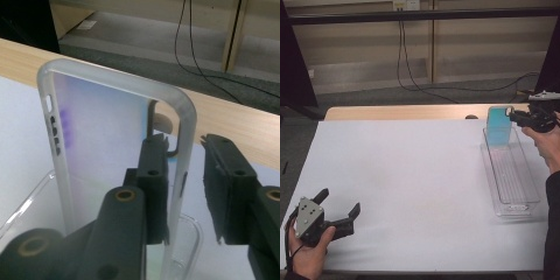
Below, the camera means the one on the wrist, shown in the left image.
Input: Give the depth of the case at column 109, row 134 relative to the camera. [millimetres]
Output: Approx. 108 mm
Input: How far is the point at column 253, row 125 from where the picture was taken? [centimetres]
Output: Approx. 30.0 cm
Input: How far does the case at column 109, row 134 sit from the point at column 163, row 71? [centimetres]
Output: Approx. 148.3 cm
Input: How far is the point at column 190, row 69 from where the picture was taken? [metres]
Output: Approx. 1.516 m
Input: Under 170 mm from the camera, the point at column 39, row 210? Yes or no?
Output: No
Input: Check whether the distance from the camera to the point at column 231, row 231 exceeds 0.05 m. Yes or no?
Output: Yes
